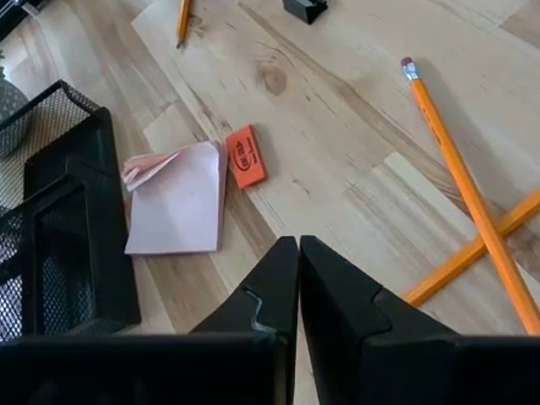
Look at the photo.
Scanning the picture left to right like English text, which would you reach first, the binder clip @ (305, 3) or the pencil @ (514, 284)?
the binder clip
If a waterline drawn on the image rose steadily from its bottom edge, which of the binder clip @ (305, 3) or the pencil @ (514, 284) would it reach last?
the binder clip
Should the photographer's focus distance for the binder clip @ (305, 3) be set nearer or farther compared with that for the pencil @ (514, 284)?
farther
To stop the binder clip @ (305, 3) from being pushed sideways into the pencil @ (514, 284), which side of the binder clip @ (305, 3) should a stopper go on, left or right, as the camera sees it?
right
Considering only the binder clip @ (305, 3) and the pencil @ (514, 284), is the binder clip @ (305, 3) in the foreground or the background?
the background
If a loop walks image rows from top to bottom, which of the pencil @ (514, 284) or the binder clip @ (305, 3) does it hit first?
the binder clip
